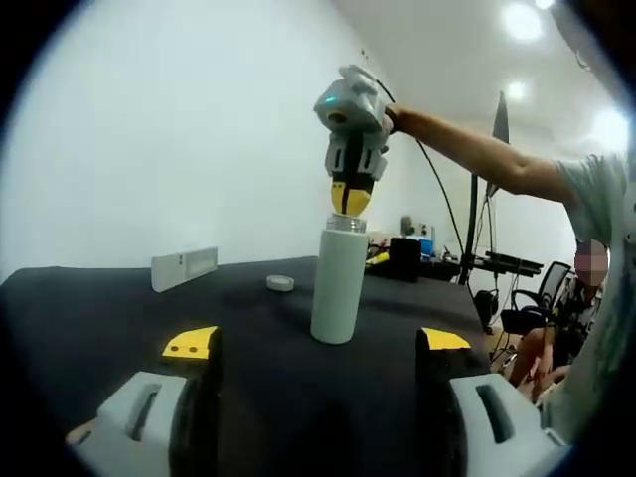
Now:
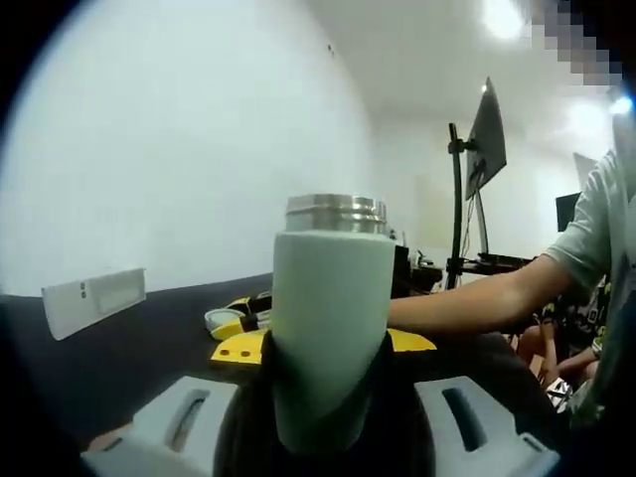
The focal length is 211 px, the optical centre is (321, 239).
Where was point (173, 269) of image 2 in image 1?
[236, 248]
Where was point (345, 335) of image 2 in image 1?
[345, 266]
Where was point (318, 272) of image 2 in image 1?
[337, 243]
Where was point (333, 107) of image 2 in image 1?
hidden
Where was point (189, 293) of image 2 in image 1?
[249, 266]
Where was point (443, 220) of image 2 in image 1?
hidden
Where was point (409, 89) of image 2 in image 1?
[441, 89]
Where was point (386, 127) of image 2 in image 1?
hidden
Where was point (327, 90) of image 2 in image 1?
hidden
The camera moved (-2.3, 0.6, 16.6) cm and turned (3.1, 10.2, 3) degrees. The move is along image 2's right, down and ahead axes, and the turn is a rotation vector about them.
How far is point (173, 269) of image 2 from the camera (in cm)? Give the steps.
In image 1: (236, 248)
Lens distortion: too large to triangulate
Depth ≈ 41.1 cm
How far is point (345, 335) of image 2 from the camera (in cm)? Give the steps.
In image 1: (345, 266)
Lens distortion: too large to triangulate
Depth ≈ 7.9 cm
